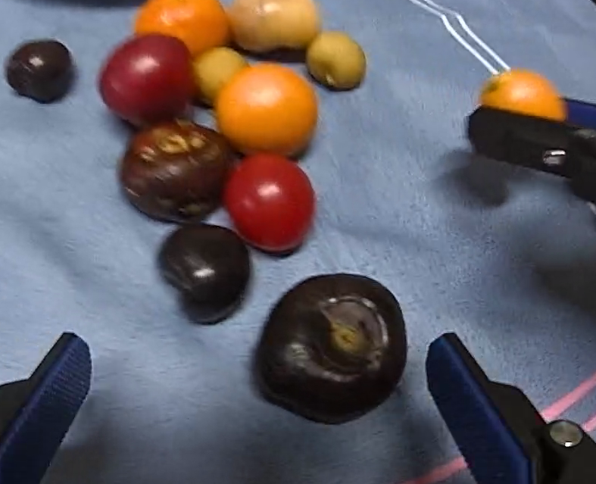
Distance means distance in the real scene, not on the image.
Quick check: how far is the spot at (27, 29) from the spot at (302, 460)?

About 9.6in.

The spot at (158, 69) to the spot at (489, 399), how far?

About 5.9in.

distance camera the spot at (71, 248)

About 5.9in.

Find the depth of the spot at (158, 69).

About 6.2in.

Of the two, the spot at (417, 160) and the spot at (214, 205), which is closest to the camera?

The spot at (214, 205).

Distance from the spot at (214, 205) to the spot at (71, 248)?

About 2.1in.

